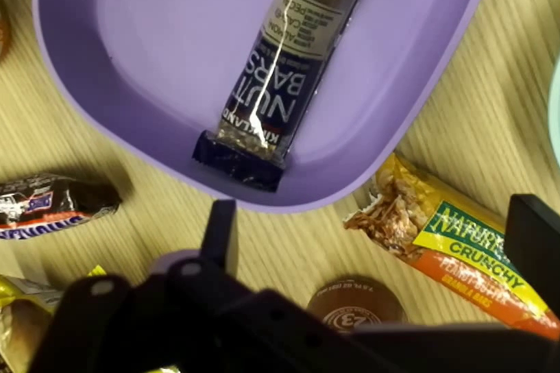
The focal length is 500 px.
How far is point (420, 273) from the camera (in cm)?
26.4
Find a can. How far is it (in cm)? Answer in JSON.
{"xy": [358, 303], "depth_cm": 24.7}
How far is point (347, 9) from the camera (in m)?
0.218
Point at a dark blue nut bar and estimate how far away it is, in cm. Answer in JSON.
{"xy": [287, 57], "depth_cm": 21.7}
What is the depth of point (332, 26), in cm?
21.6
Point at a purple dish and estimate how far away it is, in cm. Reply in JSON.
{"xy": [164, 22], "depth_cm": 25.3}
